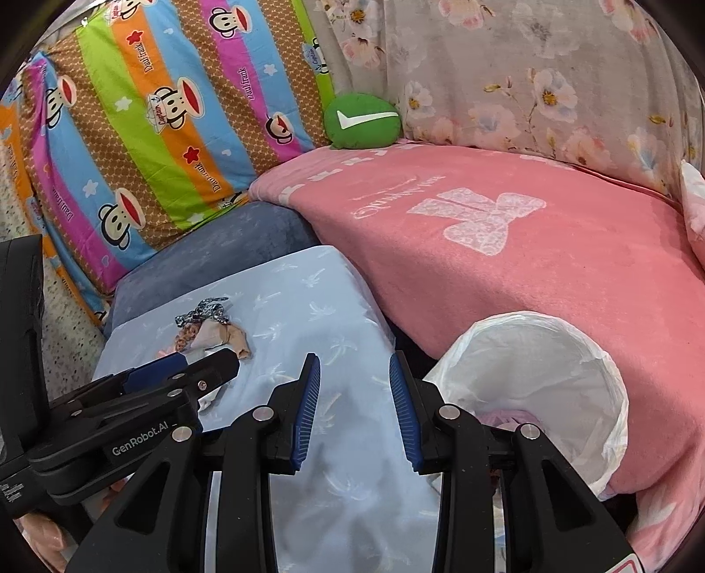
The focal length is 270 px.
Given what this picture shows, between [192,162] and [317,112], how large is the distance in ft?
2.015

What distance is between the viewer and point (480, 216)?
0.459m

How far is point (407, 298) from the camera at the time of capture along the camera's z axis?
525 mm

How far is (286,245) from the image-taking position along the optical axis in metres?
0.816

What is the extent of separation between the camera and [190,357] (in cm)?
39.8

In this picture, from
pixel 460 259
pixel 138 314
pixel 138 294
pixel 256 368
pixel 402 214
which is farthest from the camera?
pixel 138 294

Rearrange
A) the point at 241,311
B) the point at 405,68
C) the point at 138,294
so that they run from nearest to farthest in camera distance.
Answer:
the point at 241,311
the point at 138,294
the point at 405,68

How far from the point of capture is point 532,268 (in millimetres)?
332

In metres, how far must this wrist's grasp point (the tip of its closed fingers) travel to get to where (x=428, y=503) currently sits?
0.175

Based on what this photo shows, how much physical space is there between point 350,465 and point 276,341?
0.704 ft

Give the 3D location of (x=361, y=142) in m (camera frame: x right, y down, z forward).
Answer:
(0.034, -0.693, 1.090)

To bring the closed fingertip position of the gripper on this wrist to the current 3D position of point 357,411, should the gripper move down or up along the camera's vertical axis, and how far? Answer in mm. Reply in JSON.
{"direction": "down", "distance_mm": 90}

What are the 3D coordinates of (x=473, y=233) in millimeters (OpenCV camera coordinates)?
(197, -104, 415)

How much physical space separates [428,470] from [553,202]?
0.620 m

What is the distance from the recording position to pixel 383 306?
614 millimetres

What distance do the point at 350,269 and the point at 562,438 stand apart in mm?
484

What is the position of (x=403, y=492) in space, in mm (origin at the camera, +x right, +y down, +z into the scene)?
(45, 181, 203)

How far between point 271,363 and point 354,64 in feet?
4.225

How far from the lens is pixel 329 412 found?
28.7 cm

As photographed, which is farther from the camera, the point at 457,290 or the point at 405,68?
the point at 405,68

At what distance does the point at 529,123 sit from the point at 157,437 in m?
1.055

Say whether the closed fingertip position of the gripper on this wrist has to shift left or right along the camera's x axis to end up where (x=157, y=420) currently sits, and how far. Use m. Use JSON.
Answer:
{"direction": "left", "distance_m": 0.075}

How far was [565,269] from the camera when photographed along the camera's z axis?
314mm

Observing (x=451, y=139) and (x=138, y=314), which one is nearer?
(x=138, y=314)

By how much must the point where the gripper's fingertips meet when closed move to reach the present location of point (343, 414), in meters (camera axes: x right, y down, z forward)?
(-0.013, 0.093, 0.154)

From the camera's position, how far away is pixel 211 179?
897mm
